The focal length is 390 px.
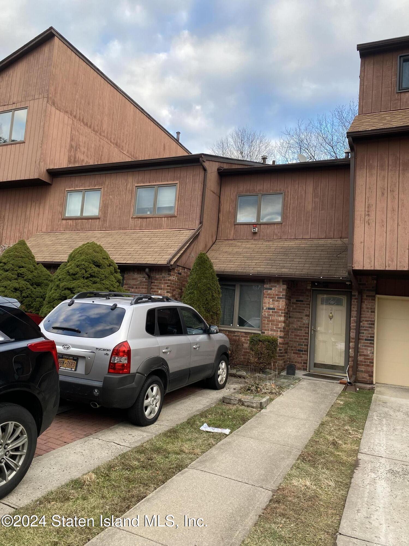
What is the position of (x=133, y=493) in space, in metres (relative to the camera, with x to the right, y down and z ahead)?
(-0.63, 1.94, 3.48)

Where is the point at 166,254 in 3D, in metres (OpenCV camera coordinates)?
(-0.99, -0.49, 10.35)

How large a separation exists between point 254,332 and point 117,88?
12.6 metres

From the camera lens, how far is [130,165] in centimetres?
1267

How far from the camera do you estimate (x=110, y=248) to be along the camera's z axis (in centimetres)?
1152

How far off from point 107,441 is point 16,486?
1.43m

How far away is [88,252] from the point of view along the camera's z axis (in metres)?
9.25

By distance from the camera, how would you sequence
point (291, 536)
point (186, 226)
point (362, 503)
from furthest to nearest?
point (186, 226), point (362, 503), point (291, 536)

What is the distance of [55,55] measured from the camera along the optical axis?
46.6 ft

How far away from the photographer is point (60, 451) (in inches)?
172

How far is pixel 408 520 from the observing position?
333cm

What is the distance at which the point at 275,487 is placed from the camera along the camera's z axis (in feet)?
12.4

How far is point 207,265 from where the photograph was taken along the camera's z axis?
994 centimetres

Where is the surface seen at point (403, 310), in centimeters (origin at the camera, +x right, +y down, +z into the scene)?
(489, 92, 971)

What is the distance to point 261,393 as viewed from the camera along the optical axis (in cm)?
760

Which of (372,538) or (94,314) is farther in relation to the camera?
(94,314)

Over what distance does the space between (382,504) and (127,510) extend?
2283mm

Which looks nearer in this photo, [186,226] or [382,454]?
[382,454]

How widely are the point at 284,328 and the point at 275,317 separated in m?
0.36

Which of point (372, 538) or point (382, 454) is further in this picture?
point (382, 454)

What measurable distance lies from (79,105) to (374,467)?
15.3m

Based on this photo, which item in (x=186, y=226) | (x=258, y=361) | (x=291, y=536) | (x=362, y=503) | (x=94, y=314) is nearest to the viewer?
(x=291, y=536)

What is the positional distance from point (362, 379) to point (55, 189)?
453 inches
